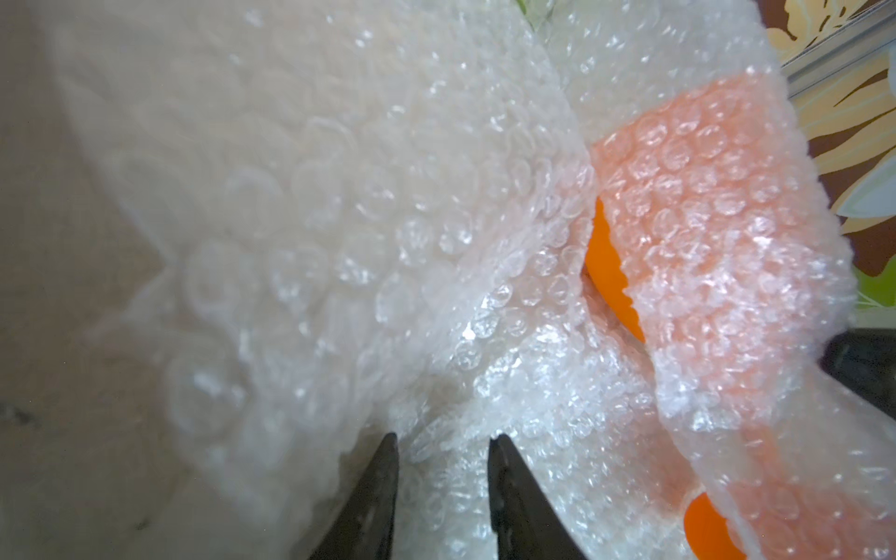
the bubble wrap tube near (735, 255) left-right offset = Right 0.102m
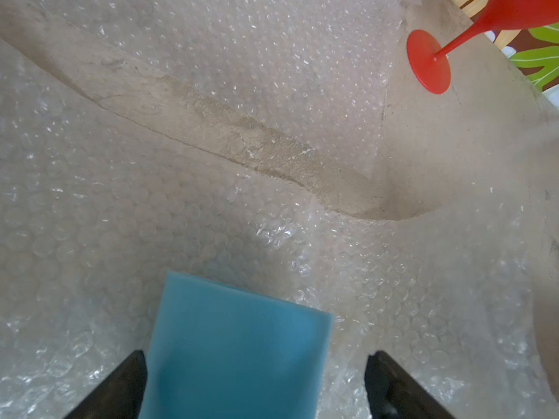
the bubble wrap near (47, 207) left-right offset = Left 0.112m
